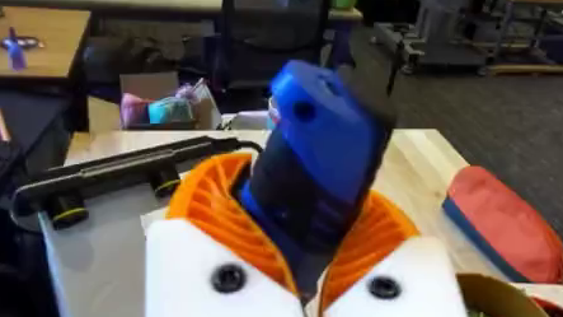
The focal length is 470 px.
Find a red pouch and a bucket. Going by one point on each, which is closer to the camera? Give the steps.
Red pouch: pixel (506, 227), depth ≈ 70.3 cm
Bucket: pixel (515, 316), depth ≈ 53.3 cm
Compare the depths: 53.3 < 70.3
Closer to the camera: bucket
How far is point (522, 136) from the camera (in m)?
3.287
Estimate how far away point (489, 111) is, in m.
3.602
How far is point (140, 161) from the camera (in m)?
0.296
